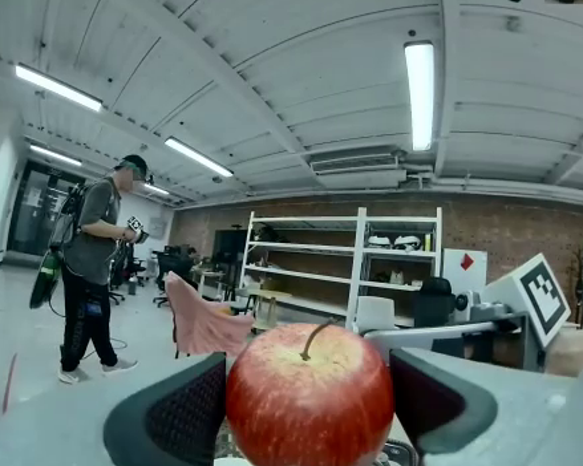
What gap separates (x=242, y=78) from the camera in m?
1.93

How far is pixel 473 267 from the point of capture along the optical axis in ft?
5.89

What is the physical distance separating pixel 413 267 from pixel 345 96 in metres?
2.48

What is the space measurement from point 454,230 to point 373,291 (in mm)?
1604

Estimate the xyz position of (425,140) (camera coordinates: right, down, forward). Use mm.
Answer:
(1370, -1014, 1766)

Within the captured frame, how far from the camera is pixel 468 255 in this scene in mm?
1862

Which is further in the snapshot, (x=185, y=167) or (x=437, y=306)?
(x=185, y=167)

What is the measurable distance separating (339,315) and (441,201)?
255.0 centimetres

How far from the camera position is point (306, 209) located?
13.222ft

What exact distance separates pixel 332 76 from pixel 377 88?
47.9 cm

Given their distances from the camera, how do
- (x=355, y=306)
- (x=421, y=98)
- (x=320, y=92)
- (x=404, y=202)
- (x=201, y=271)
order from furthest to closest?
(x=201, y=271), (x=404, y=202), (x=355, y=306), (x=320, y=92), (x=421, y=98)

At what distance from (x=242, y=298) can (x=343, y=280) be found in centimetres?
175.2

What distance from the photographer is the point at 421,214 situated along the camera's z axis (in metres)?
2.85

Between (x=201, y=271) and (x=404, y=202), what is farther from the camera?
(x=201, y=271)

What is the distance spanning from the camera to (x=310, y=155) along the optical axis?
3.23 metres

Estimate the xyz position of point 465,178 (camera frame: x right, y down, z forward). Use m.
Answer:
(2.420, -0.843, 2.228)

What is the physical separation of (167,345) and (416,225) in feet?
11.49

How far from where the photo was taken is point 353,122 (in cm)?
235.8

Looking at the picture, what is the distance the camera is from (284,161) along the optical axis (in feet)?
11.87

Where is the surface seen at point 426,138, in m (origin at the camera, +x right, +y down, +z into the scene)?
(1.374, -1.022, 1.747)

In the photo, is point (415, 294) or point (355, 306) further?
point (355, 306)

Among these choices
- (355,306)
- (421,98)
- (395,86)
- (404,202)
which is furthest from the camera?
(404,202)

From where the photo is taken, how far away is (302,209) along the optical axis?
4.08 metres
